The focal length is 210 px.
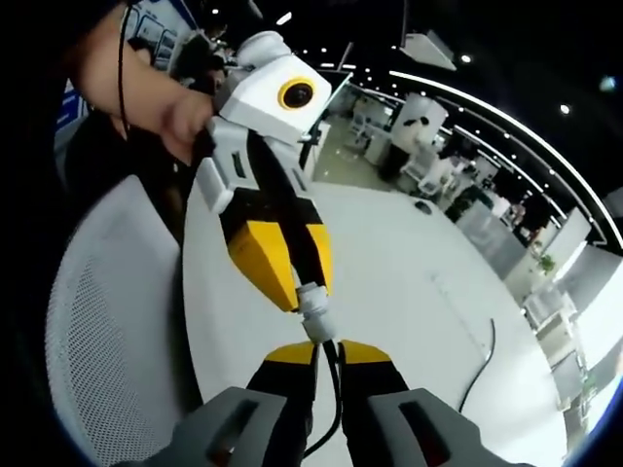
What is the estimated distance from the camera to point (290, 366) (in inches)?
2.90

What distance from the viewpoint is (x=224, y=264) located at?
0.323m

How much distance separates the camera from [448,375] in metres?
0.289

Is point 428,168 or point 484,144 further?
point 484,144

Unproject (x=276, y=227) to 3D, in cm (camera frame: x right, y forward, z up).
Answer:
(-2.3, 10.7, 0.8)

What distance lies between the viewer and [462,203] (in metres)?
2.151

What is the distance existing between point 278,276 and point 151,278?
26.6cm

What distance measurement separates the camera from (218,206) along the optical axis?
0.326 feet

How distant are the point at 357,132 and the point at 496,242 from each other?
163.05 inches

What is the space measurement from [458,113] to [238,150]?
5.864m

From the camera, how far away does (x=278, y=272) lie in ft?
0.321

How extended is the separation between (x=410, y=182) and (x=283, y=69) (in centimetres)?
301.4

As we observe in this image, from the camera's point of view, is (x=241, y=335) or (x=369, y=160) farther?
(x=369, y=160)

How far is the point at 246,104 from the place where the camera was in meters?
0.105

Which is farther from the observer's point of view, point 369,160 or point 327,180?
point 369,160

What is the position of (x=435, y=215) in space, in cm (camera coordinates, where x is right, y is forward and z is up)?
(58.4, 92.7, 13.4)

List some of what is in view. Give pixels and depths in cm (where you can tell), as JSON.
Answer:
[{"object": "cable", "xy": [336, 389]}, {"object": "gland", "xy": [313, 304], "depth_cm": 10.4}]

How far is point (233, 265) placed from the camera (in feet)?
1.079
